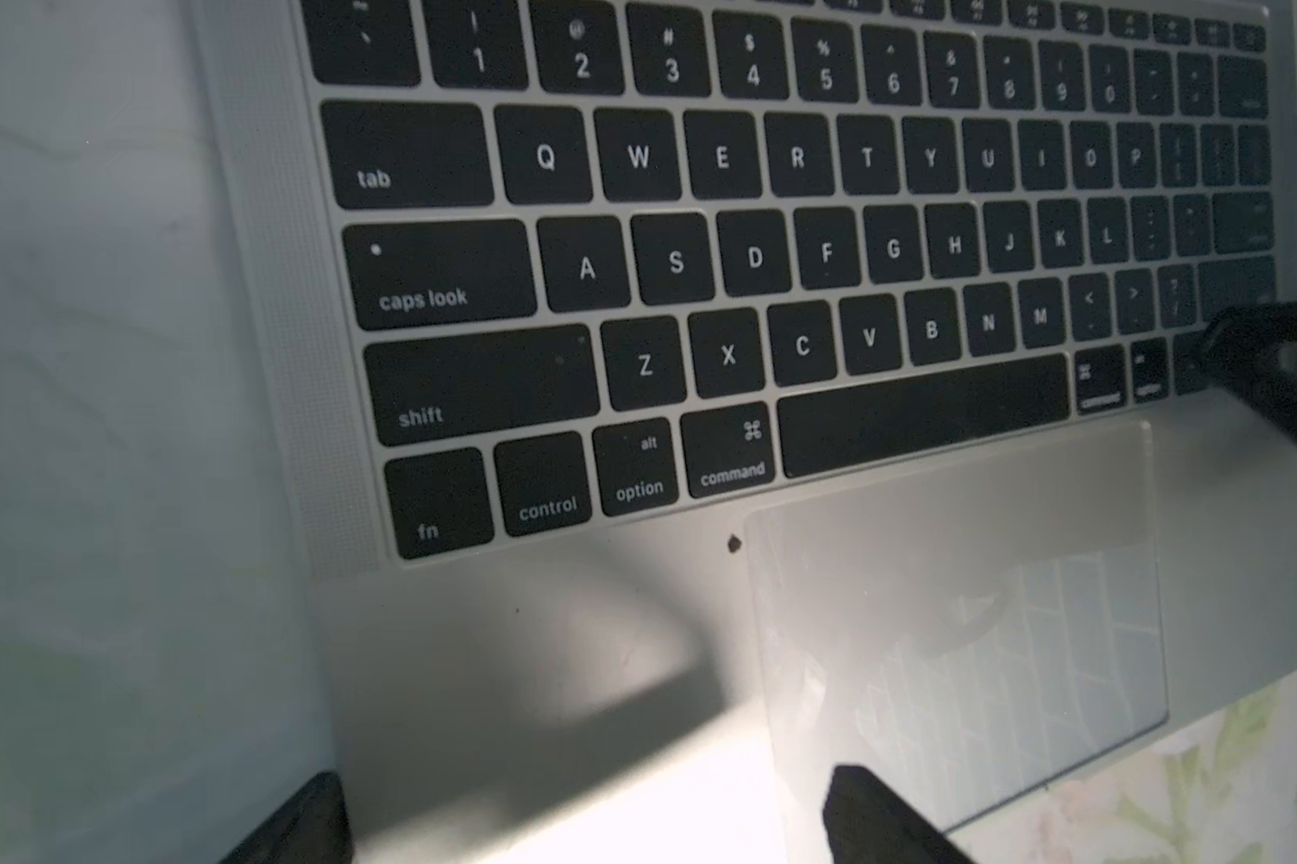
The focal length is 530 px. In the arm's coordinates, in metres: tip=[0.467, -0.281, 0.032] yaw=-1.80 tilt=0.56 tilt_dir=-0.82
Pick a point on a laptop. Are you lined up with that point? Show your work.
Laptop: at (741, 283)
Spot straight below the gripper: (573, 748)
Error right in the picture ≈ 0.038 m
Error up in the picture ≈ 0.090 m
Picture right, in the arm's axes = (cos(yaw), sin(yaw)) = (cos(-1.80), sin(-1.80)) = (-0.227, -0.974)
Picture up, in the arm's axes = (-sin(yaw), cos(yaw)) = (0.974, -0.227)
Move = error right · picture right + error up · picture up = 0.038 · (-0.227, -0.974) + 0.090 · (0.974, -0.227) = (0.079, -0.057) m
New position = tip + move = (0.467, -0.281) + (0.079, -0.057) = (0.546, -0.338) m
Length of the move = √(0.079² + (-0.057)²) = 0.097 m
Lined up (within 0.02 m)? 0.097 ≥ 0.02, so no
